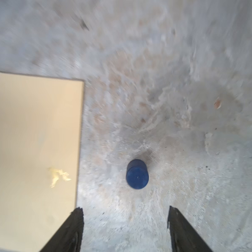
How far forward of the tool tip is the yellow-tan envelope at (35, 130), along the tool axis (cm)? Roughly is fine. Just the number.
10

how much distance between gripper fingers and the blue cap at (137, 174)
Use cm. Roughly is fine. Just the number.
6

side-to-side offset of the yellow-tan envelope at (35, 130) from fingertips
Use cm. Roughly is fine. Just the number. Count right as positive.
-11

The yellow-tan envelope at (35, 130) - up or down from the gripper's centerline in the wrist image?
up

